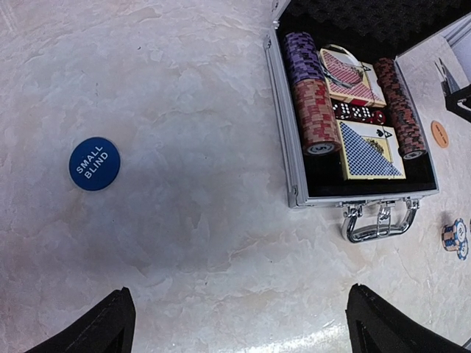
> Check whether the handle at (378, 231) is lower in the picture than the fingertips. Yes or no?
No.
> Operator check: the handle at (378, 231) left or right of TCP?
Right.
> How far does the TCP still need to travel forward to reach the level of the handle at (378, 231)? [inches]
About 5.0in.
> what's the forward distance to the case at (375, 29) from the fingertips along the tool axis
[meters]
About 0.266m.
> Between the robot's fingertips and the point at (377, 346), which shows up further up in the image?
The robot's fingertips.
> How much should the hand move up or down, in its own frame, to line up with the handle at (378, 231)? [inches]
Down by 2.7in.
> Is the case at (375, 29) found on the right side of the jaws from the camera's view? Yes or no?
Yes.
